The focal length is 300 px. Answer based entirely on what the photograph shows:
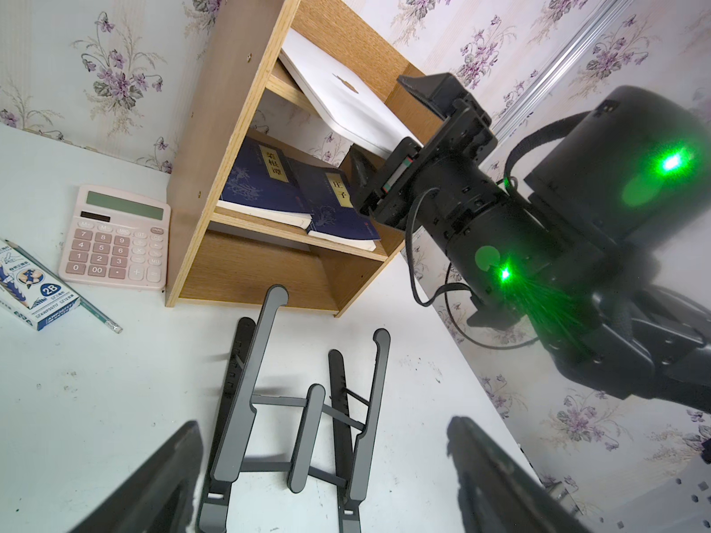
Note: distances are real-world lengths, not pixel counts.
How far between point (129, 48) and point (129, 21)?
3.5 cm

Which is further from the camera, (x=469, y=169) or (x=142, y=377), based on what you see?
(x=142, y=377)

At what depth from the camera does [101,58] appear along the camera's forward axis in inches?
17.39

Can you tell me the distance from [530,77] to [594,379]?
35.26 inches

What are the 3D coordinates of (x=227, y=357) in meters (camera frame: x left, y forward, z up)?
(0.184, 0.415, -0.122)

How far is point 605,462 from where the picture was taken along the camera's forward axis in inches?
27.23

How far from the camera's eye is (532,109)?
33.51 inches

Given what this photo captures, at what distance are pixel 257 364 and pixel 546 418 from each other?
0.76 m

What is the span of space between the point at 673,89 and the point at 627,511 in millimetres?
813

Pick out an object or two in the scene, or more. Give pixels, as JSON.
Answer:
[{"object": "laptop", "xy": [347, 105]}]

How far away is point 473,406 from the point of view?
28.14 inches

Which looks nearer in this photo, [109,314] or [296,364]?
[109,314]

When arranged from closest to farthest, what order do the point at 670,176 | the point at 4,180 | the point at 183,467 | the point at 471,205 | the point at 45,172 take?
the point at 183,467 < the point at 670,176 < the point at 471,205 < the point at 4,180 < the point at 45,172

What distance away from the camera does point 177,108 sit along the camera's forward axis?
53.3cm

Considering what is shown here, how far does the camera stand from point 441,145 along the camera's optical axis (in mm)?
220

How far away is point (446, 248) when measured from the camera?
219 mm

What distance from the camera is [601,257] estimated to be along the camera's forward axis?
0.17 m

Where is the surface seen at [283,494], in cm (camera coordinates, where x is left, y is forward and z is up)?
(8.8, 35.4, -25.6)
